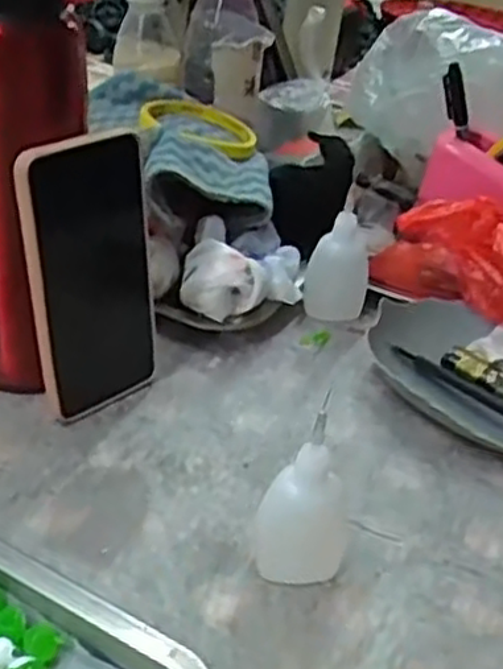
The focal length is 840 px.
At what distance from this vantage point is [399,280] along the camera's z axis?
0.619 metres

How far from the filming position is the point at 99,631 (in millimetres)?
361

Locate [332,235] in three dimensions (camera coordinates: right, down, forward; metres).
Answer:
(0.057, -0.069, 0.591)

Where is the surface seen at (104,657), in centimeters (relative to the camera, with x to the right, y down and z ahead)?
(-6.2, 13.8, 35.9)

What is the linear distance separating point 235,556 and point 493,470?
6.67 inches

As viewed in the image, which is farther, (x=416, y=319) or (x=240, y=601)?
(x=416, y=319)

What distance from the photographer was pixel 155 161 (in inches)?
22.28

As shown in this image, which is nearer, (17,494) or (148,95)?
(17,494)

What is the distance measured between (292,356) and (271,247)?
0.089 metres

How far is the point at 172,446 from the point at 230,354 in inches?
4.00

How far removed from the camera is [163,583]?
411mm

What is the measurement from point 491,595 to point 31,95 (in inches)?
13.64

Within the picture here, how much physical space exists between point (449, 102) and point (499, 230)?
0.427 feet

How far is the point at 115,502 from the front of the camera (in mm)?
451

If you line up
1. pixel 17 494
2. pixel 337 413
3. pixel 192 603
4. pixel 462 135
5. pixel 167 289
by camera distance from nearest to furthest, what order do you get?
1. pixel 192 603
2. pixel 17 494
3. pixel 337 413
4. pixel 167 289
5. pixel 462 135

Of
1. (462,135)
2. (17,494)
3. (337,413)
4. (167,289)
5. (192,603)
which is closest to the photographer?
(192,603)

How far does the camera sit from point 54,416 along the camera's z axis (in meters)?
0.500

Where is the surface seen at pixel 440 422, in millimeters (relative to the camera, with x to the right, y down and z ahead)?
(118, 55, 520)

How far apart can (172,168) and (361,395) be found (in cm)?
19.4

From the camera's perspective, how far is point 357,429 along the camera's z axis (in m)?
0.518

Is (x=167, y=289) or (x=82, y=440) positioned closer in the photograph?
(x=82, y=440)

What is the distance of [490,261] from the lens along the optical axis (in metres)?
0.578

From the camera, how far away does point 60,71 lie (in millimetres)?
442
